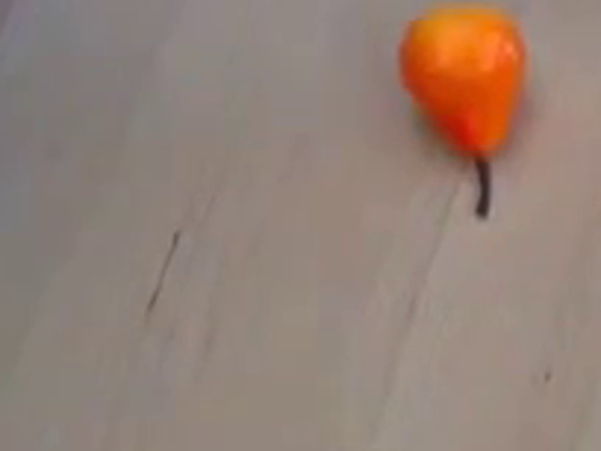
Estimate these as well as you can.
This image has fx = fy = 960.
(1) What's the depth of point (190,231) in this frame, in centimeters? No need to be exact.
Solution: Around 26 cm.
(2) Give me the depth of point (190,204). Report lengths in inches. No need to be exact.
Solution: Around 11 in.
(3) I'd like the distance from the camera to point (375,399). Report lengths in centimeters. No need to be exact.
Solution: Around 23 cm.
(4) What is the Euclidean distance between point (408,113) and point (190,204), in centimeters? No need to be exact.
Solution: Around 6 cm.
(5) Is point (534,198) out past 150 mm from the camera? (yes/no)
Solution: Yes.
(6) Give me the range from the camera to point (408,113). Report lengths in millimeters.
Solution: Around 261 mm.
